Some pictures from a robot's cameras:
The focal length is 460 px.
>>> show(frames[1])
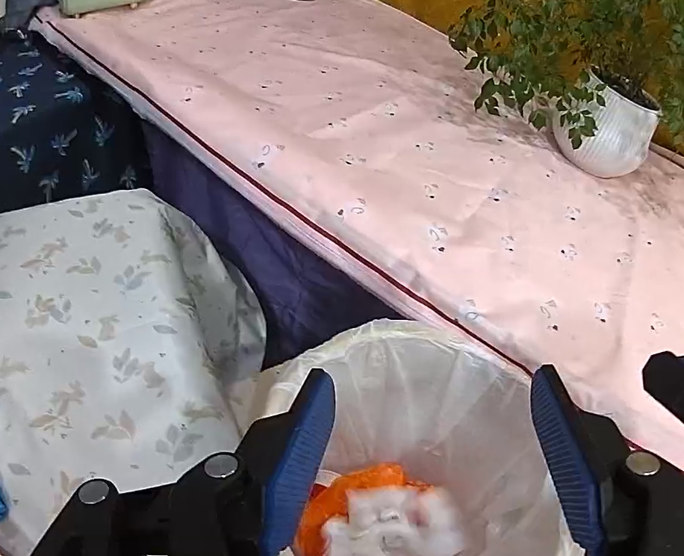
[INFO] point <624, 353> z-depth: 36.6cm
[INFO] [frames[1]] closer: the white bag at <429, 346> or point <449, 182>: the white bag at <429, 346>
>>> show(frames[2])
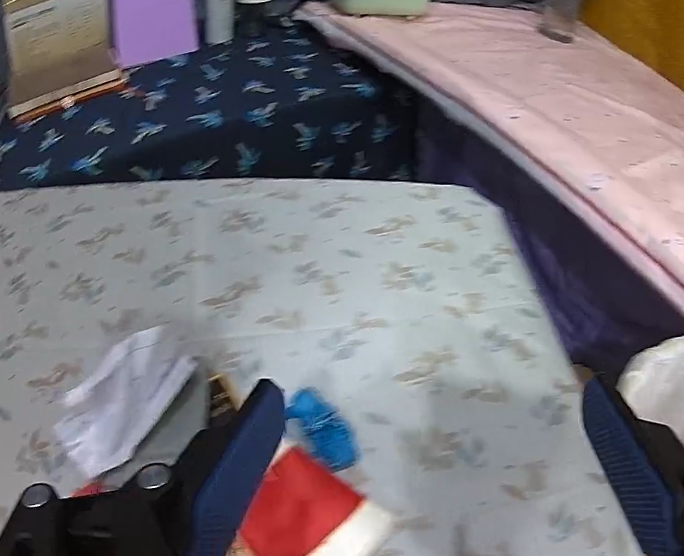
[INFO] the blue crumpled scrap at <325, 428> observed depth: 27.9cm
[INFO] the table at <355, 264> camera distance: 39.7cm
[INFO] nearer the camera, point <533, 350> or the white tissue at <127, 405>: the white tissue at <127, 405>
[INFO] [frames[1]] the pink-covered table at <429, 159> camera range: 52.7cm
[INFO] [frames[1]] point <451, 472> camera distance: 45.3cm
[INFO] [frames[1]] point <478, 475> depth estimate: 41.5cm
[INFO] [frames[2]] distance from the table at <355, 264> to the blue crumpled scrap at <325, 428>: 16.0cm
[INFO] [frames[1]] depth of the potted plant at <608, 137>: 54.1cm
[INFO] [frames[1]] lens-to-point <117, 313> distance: 34.4cm
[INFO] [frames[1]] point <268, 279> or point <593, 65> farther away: point <268, 279>
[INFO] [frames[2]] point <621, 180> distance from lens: 44.9cm
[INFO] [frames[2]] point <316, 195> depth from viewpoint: 45.9cm
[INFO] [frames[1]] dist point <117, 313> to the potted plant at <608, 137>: 62.8cm
